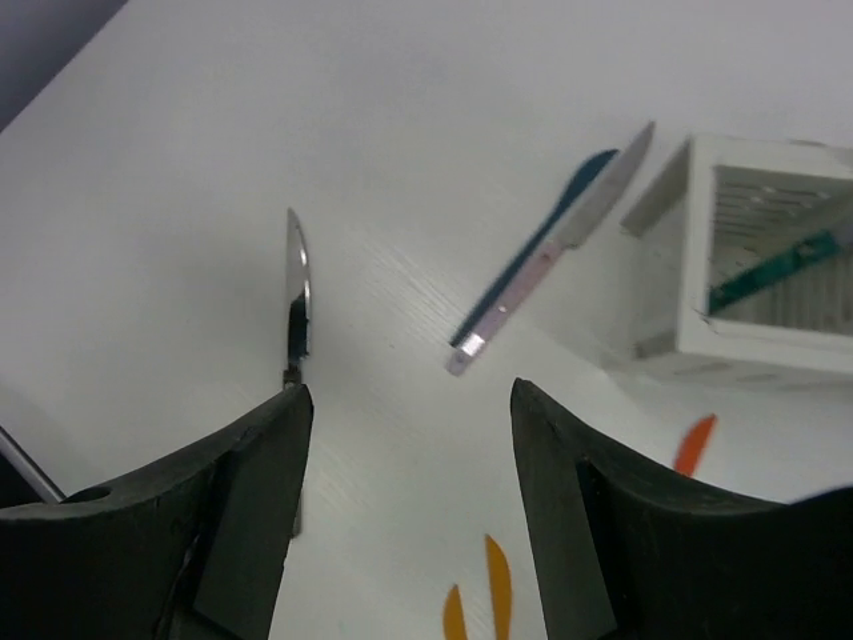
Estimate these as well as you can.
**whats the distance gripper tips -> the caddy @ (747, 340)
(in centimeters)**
17.2 centimeters

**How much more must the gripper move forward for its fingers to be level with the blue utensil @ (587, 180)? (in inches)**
9.6 inches

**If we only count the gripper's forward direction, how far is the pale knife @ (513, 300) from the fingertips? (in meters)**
0.169 meters

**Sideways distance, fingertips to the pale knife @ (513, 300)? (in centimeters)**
Right: 6.5 centimeters

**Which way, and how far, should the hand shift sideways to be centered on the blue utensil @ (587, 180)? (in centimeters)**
Right: 12.2 centimeters

